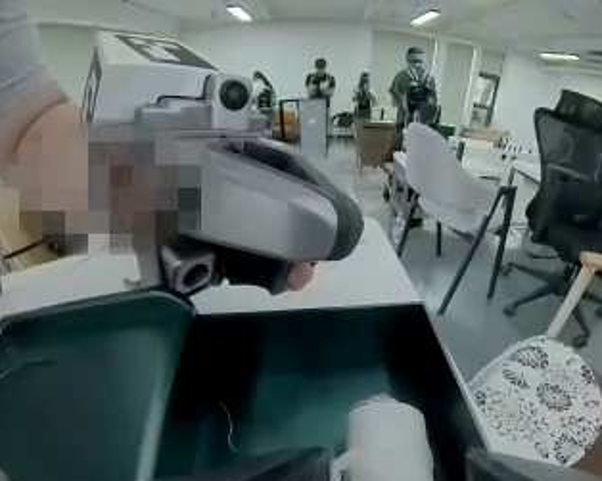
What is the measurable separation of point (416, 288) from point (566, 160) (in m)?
1.032

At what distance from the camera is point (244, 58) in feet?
19.310

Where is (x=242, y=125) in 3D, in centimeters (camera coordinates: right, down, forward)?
(-3.3, -6.1, 16.2)

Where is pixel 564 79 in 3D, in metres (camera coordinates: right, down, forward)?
(5.232, -3.972, 4.421)

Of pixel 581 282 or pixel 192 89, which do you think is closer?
pixel 192 89

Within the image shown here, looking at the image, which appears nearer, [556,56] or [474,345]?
[474,345]

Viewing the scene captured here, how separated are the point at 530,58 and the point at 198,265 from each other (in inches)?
314.03

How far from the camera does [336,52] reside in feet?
18.917

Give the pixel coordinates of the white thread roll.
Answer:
(390,476)

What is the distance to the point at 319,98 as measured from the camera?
373.9 cm

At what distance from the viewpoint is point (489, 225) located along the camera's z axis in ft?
3.477

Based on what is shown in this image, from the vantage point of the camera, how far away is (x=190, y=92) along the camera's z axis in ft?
0.493

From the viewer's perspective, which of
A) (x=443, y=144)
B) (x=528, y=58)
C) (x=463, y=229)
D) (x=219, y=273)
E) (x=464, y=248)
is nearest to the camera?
(x=219, y=273)

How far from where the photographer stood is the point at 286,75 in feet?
19.710

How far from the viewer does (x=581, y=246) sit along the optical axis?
2.536 feet

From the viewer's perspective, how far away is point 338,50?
5744mm

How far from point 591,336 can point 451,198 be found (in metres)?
1.028

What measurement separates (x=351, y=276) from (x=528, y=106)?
25.677 feet
